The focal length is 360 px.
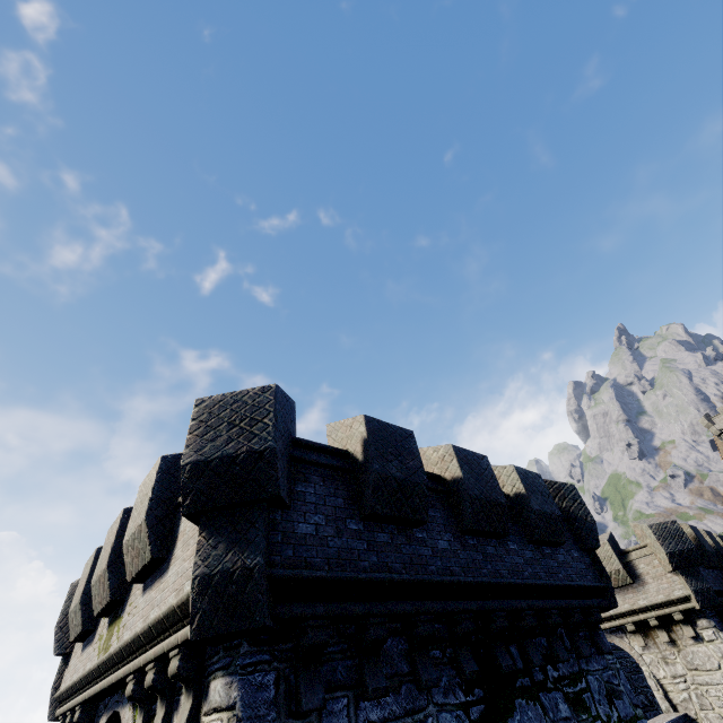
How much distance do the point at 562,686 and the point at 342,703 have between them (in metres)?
5.26

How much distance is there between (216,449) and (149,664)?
3279 mm

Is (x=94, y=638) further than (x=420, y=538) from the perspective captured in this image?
Yes

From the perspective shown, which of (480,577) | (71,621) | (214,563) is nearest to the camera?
(214,563)

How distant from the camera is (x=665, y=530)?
16.0 m

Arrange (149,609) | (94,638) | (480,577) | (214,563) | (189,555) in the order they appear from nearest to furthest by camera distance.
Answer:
(214,563) → (189,555) → (149,609) → (480,577) → (94,638)

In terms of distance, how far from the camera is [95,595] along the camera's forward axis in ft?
25.4

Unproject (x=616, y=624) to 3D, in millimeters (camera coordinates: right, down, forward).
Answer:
(11572, 11932, 16422)

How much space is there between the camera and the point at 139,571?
6.14 metres

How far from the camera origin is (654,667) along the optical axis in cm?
1530

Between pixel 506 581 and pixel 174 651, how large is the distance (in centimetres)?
585

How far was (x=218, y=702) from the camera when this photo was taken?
13.5 feet

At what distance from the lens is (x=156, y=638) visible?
17.4 ft

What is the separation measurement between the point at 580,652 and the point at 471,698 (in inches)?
152

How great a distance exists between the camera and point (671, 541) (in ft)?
51.6

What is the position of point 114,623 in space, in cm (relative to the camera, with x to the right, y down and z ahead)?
(-495, 524, 724)

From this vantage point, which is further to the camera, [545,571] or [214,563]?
[545,571]

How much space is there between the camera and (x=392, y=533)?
614 cm

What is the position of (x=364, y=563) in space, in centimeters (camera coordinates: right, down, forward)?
(4, 303, 543)

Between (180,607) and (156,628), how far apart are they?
40.9 inches

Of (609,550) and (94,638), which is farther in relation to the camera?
(609,550)

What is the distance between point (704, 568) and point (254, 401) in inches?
858

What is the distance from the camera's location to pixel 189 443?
5.27 m
